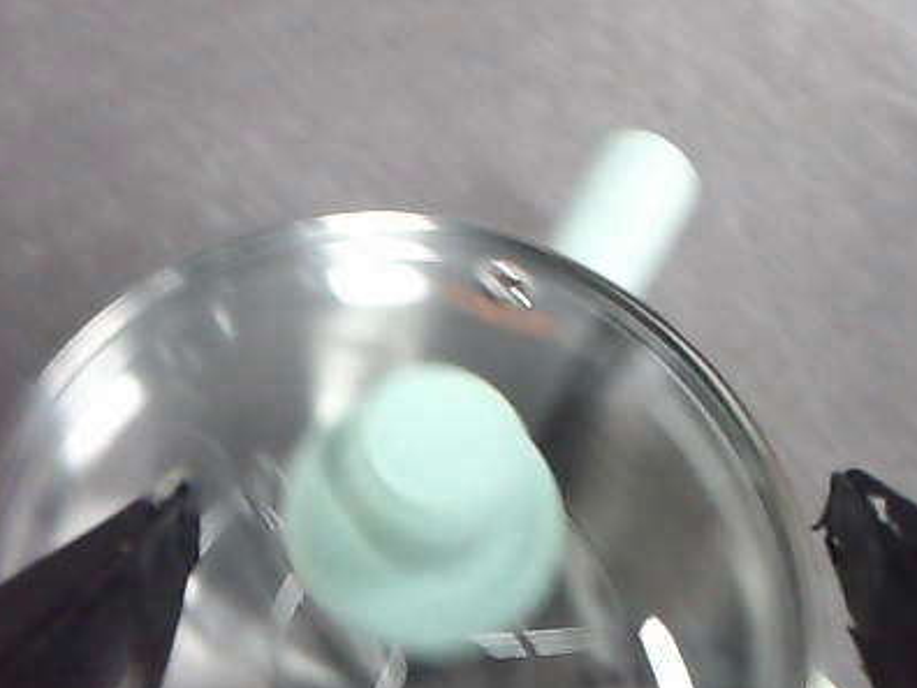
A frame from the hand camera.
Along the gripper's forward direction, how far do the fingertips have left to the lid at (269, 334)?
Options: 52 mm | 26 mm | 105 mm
105 mm
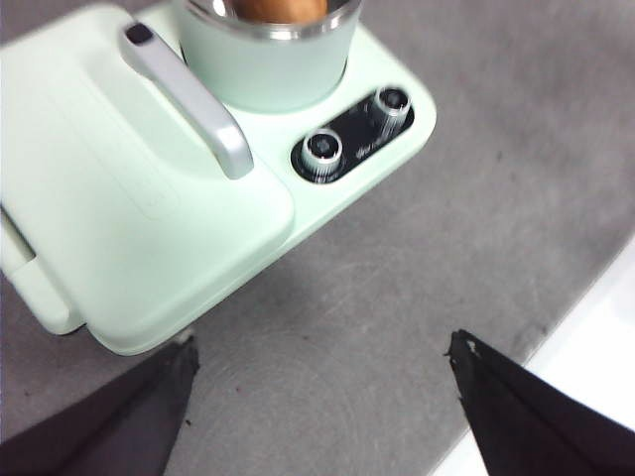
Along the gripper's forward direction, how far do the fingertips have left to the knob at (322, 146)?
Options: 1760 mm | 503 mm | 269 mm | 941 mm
269 mm
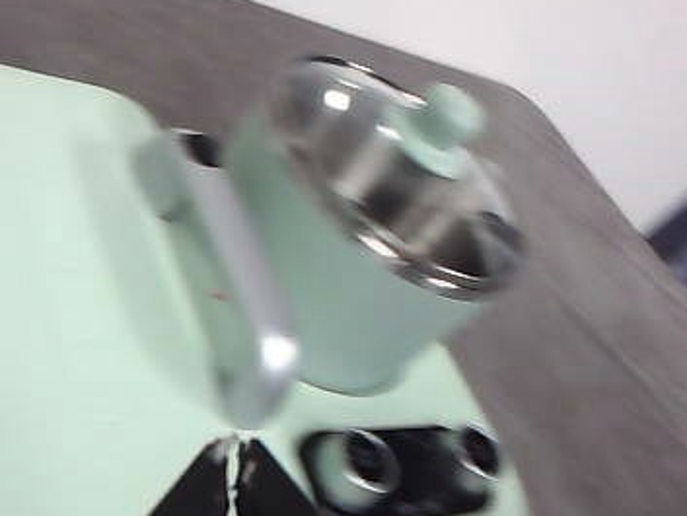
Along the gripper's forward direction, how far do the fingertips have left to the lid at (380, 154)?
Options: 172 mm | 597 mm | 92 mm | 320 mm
320 mm
